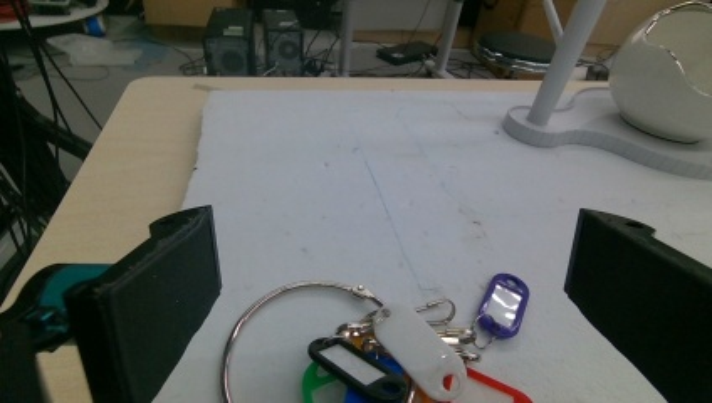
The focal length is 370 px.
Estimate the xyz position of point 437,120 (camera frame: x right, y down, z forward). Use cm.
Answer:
(8.2, -8.2, 36.8)

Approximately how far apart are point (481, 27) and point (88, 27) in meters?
2.400

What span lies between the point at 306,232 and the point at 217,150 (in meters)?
0.117

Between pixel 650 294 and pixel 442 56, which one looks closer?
pixel 650 294

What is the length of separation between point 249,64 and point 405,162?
1.322m

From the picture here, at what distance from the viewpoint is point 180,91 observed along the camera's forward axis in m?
0.402

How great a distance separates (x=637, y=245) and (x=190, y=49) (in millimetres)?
2449

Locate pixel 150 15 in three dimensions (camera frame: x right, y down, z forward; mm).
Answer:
(-1169, -1055, 2052)

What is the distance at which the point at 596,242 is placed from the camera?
85mm

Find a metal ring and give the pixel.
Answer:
(294, 323)

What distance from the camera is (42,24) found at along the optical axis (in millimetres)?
1880

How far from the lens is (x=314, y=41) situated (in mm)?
2344

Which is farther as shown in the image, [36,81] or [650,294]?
[36,81]

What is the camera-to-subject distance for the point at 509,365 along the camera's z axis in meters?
0.180

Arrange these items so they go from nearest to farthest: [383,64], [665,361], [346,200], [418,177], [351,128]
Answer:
[665,361] → [346,200] → [418,177] → [351,128] → [383,64]

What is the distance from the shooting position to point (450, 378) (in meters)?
0.160

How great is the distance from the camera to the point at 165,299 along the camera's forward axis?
6.6 cm

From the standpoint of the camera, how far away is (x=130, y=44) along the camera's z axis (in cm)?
208.5
